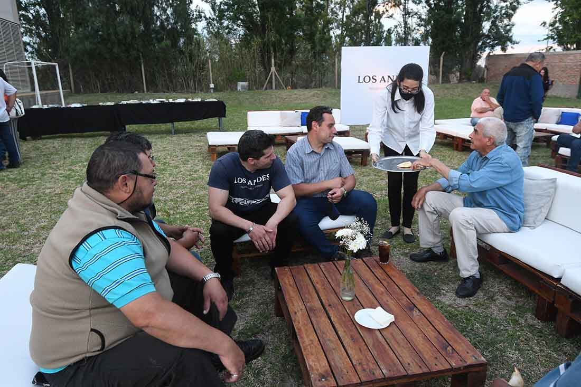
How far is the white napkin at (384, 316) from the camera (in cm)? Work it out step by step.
Edge pixels: (372, 309), (392, 322)
Actual size ≈ 11.7 cm
Size in pixels = √((392 − 372)² + (322 − 309)²) = 24 px
Focal length ≈ 400 px
Distance = focal length × actual size / size in pixels = 400 × 11.7 / 24 = 195.0 cm
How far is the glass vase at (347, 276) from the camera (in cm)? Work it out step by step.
Edge pixels: (348, 252), (347, 301)
Actual size ≈ 26.6 cm
Size in pixels = √((348 − 347)² + (301 − 252)²) = 49 px
Distance = focal length × actual size / size in pixels = 400 × 26.6 / 49 = 217.1 cm
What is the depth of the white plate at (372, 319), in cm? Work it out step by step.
Edge pixels: (355, 320), (394, 316)
Actual size ≈ 19.4 cm
Size in pixels = √((394 − 355)² + (320 − 316)²) = 39 px
Distance = focal length × actual size / size in pixels = 400 × 19.4 / 39 = 199.0 cm
